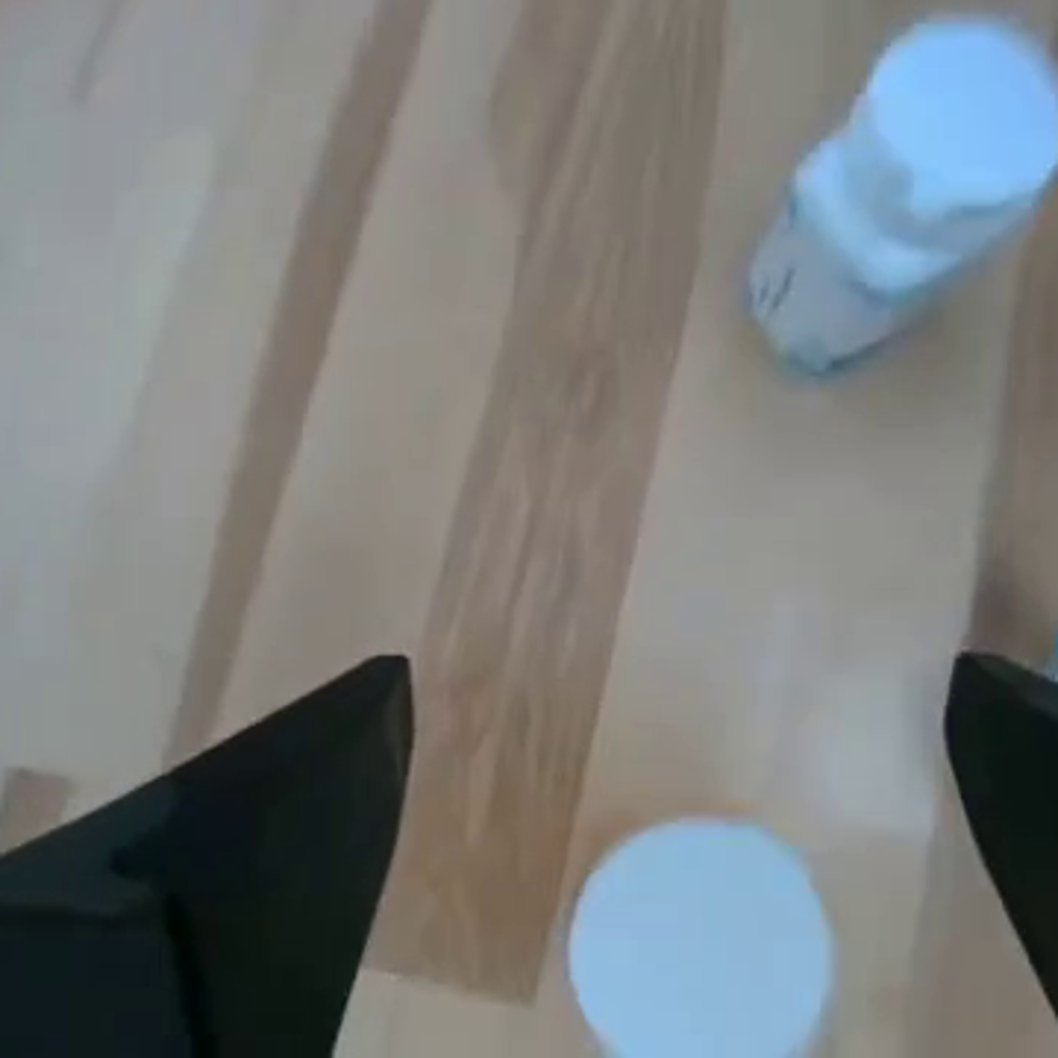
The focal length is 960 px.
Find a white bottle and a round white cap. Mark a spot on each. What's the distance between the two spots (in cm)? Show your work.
White bottle: pixel (921, 180), depth ≈ 17.6 cm
Round white cap: pixel (697, 953), depth ≈ 16.0 cm
Offset across the image ≈ 14.3 cm
Depth offset = 17.6 - 16.0 = 1.6 cm
Total distance = √(offset across the image² + depth offset²) = √(14.3² + 1.6²) = 14.4 cm
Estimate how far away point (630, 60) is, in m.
0.27
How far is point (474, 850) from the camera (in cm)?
22.8
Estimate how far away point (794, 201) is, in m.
0.21
